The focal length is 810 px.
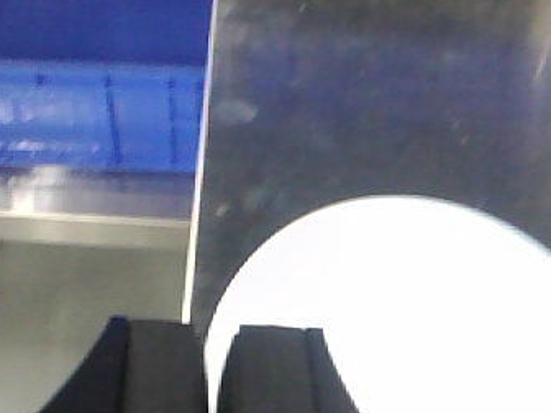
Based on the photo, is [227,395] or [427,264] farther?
[427,264]

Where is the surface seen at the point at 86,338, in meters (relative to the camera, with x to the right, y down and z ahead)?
(-0.297, 0.208, 1.261)

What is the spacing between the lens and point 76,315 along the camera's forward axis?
1.29 meters

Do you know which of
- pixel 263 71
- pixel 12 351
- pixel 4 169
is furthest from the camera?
pixel 12 351

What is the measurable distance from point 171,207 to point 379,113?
46.7cm

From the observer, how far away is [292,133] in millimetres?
456

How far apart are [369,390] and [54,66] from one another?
52.5 cm

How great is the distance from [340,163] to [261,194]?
0.05 meters

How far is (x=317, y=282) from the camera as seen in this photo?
40.6 centimetres

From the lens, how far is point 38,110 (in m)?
0.84

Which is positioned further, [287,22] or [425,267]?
[287,22]

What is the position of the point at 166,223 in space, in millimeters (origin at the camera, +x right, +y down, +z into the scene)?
(-119, 19, 884)

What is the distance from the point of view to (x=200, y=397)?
9.8 cm

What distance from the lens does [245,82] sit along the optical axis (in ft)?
1.55

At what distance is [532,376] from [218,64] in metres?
0.24

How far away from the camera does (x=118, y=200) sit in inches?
35.38

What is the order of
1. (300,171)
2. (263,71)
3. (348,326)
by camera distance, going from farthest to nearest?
(263,71) → (300,171) → (348,326)

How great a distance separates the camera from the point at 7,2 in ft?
3.53

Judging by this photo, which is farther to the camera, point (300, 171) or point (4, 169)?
point (4, 169)

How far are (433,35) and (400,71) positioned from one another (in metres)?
0.04

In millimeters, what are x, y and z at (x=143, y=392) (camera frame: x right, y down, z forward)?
(-16, 22, 97)

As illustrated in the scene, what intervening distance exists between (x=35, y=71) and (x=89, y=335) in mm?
594

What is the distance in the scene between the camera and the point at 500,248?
413mm
